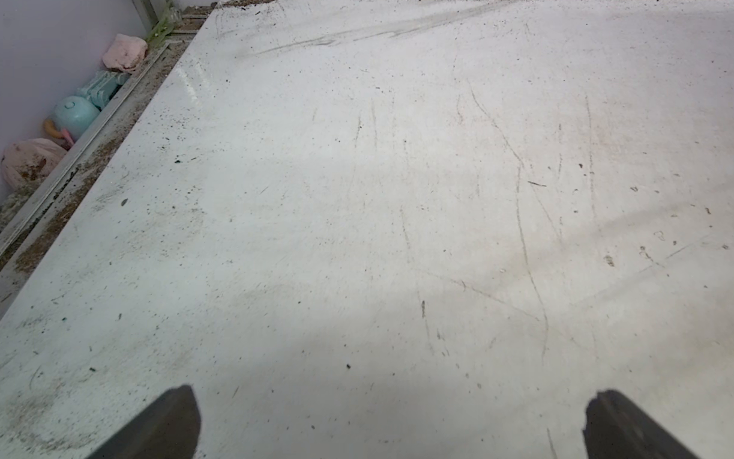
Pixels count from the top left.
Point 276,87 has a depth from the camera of 303 millimetres.
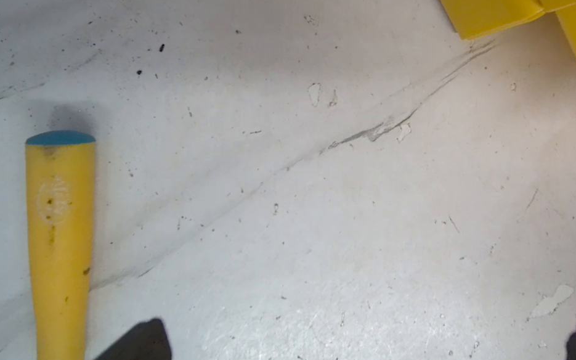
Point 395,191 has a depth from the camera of 237 millimetres.
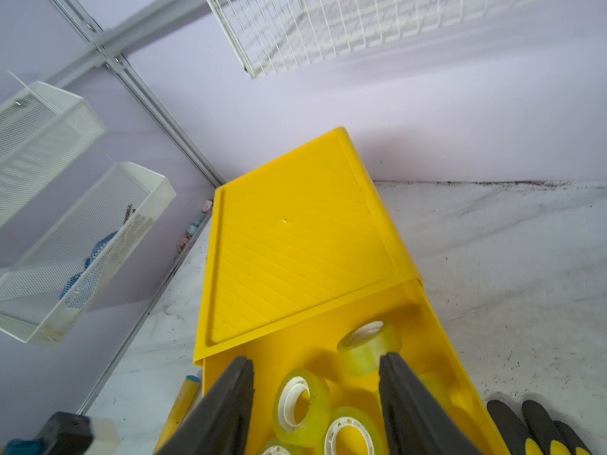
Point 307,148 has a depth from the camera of 305 millimetres.
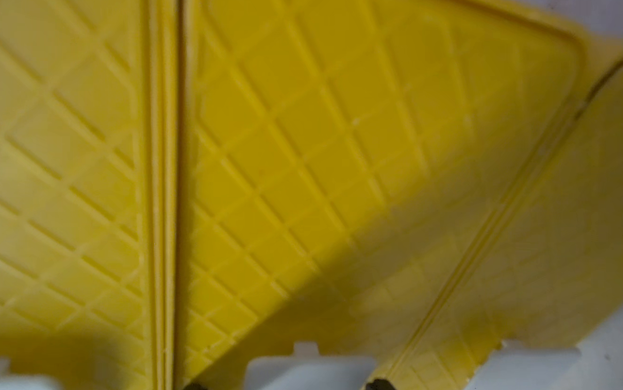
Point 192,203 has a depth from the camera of 59 millimetres.
